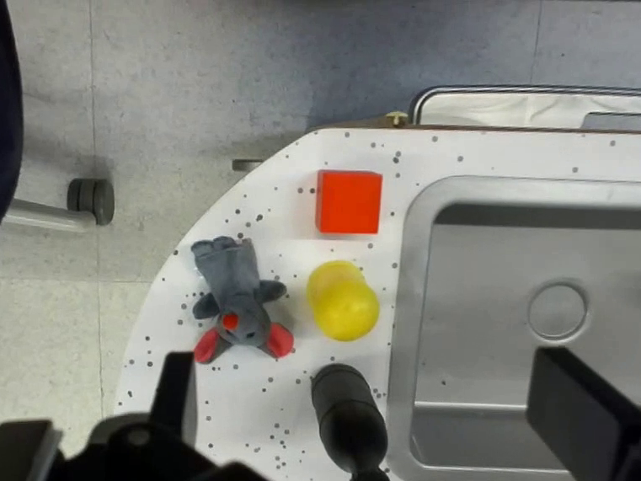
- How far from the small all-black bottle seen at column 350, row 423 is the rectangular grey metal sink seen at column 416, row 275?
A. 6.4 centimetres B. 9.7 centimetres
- B.
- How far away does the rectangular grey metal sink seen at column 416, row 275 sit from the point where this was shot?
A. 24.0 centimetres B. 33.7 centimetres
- B.
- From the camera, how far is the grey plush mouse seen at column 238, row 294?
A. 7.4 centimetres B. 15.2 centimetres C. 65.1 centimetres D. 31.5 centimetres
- D.
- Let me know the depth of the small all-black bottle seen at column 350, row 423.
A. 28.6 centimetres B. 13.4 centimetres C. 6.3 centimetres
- A.
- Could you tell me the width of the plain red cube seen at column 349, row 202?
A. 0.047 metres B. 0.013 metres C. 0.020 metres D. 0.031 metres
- D.
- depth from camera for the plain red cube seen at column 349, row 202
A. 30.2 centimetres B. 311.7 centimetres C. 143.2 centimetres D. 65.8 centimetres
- A.
